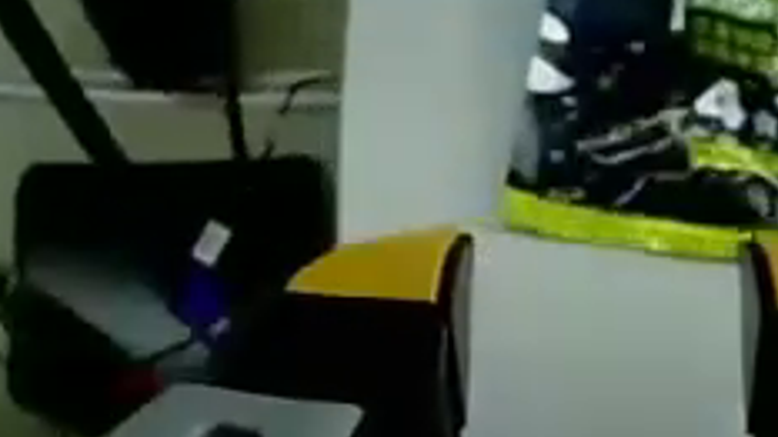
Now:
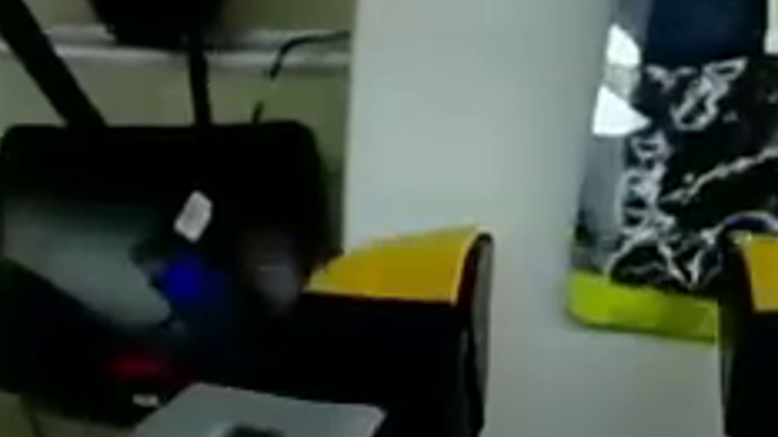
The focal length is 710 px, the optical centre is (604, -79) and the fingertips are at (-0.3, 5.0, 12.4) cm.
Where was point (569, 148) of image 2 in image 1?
[516, 140]
